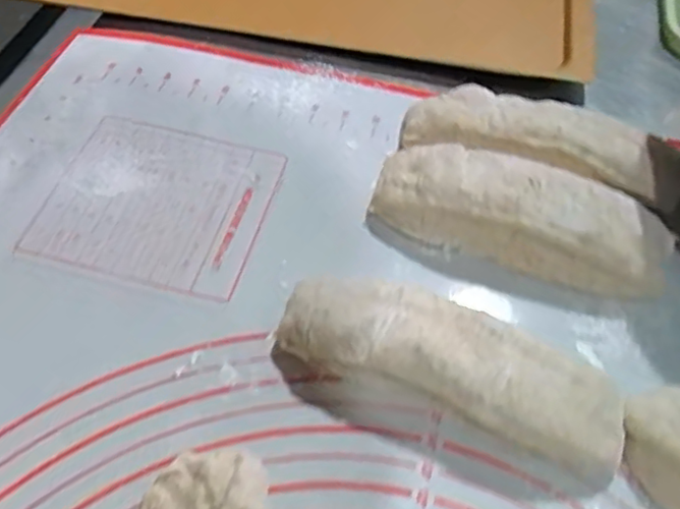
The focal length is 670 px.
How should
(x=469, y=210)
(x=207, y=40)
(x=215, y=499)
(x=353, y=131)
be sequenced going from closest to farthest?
(x=215, y=499) < (x=469, y=210) < (x=353, y=131) < (x=207, y=40)

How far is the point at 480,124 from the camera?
372 millimetres

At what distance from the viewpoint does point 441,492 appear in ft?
0.935

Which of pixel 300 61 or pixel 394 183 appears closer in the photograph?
pixel 394 183

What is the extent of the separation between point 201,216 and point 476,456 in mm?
192

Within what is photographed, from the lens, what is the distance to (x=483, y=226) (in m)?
0.347

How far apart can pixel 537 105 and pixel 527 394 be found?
183 millimetres

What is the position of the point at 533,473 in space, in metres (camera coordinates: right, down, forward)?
(0.085, 0.096, 0.290)

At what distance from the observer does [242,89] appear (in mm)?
432

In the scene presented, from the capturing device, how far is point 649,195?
364 millimetres

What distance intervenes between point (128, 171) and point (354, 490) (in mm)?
221

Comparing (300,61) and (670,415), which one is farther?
(300,61)

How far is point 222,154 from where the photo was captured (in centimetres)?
40.1

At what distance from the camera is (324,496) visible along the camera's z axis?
0.282 metres

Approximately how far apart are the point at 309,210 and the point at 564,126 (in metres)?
0.150

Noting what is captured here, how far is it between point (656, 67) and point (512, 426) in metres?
0.325

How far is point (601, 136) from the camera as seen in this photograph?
37.2 cm

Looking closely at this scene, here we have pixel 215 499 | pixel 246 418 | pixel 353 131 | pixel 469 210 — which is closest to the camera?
pixel 215 499

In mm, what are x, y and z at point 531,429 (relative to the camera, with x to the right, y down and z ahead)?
(80, 73, 277)

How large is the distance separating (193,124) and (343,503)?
24.5cm

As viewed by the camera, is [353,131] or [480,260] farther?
[353,131]

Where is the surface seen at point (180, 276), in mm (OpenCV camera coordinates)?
(-83, 11, 346)

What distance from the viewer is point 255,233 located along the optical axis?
363 millimetres
